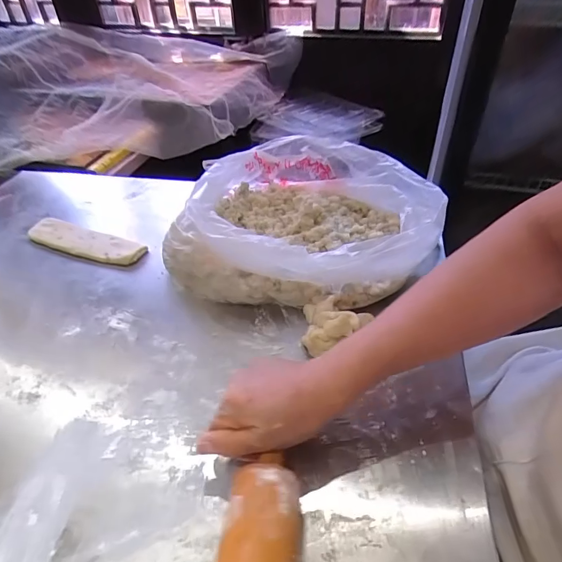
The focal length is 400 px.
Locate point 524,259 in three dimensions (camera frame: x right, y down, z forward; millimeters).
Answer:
(205, -18, 340)

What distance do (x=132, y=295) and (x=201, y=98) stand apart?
683 mm

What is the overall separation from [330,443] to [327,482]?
3.7cm

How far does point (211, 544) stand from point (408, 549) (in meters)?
0.152

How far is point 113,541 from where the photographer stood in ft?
1.046

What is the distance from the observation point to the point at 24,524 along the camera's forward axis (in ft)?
1.077

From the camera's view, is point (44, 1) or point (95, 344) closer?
point (95, 344)

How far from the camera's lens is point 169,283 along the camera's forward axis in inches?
21.24

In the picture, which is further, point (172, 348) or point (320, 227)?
point (320, 227)

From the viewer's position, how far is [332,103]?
1173 mm

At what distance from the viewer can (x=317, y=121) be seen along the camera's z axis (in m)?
1.119

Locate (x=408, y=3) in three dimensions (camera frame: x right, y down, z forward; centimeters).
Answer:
(34.3, -74.5, 108.1)

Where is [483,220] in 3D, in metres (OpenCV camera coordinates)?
(0.463, -0.138, 0.922)

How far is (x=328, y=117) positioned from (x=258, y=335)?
33.47 inches

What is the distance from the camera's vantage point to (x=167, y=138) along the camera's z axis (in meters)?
1.005

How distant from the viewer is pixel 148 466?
36.4cm

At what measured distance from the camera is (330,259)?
0.437 m

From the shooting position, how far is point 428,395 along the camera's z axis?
1.330ft

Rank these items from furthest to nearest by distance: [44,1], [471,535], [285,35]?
[44,1] > [285,35] > [471,535]

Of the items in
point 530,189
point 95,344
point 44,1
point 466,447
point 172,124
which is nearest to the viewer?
point 466,447

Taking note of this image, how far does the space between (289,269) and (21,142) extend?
32.98 inches

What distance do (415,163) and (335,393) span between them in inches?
43.31

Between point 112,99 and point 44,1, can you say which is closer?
point 112,99
